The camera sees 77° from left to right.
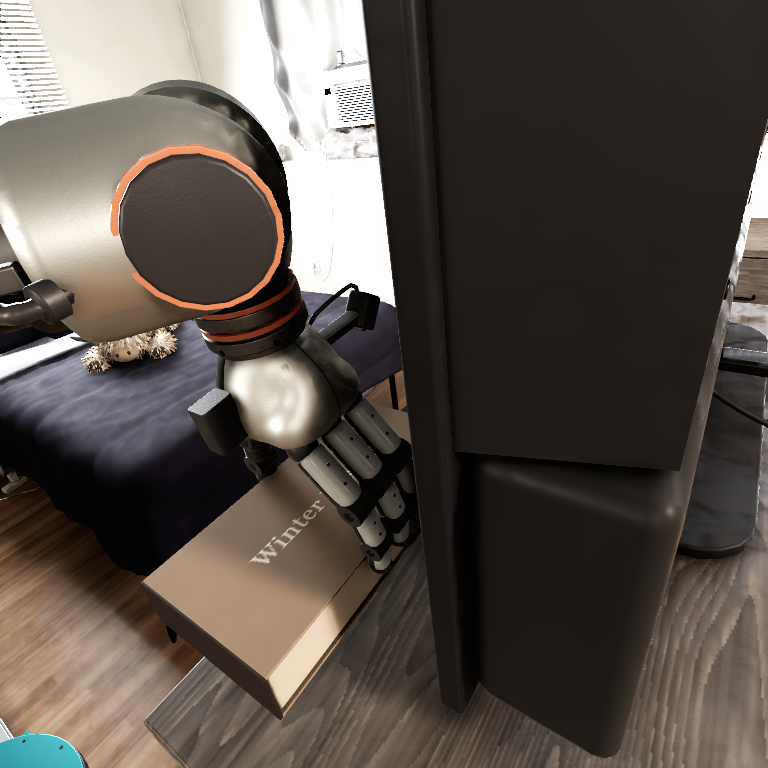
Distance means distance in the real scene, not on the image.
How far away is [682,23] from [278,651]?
0.306 metres

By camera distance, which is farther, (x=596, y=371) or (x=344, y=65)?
(x=344, y=65)

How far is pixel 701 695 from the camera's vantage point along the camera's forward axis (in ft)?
0.992

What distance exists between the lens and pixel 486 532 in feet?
0.688

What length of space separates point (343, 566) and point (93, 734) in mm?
1592

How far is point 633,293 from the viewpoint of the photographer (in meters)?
0.140

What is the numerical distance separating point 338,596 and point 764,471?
0.422 metres

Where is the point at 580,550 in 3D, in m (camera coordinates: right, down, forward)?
(0.075, 0.064, 0.183)

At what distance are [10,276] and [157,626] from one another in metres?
1.854

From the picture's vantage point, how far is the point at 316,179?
3061mm

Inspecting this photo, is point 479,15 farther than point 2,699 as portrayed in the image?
No

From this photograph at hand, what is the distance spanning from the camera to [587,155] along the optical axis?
0.126 m

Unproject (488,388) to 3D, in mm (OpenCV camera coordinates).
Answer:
(37, 2, 171)

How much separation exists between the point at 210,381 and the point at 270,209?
176.3 centimetres

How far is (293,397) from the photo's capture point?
0.264 meters

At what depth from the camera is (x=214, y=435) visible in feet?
0.851

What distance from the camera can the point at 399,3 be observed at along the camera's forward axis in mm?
116

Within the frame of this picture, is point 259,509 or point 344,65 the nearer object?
point 259,509

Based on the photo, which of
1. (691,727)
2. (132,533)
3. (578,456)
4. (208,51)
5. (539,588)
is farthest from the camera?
(208,51)

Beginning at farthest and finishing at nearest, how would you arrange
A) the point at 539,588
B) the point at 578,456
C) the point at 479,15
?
the point at 539,588
the point at 578,456
the point at 479,15

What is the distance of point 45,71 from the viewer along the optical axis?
2605mm

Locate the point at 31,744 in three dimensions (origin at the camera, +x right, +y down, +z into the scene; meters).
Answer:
(-0.827, 0.846, 1.128)

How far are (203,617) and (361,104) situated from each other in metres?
2.780
